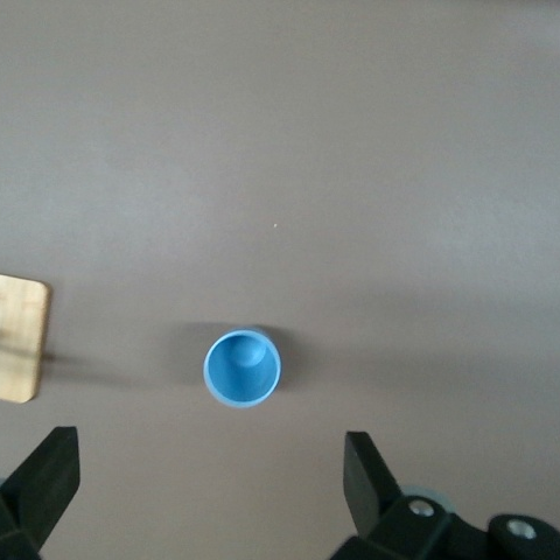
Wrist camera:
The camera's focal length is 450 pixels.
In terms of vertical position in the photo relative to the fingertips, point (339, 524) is further down.
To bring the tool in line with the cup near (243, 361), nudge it right.
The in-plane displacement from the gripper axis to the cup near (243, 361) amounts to 1.3 cm to the right and 7.0 cm down.
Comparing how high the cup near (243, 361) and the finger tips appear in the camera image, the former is higher.
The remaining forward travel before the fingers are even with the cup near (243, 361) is 40.5 cm.
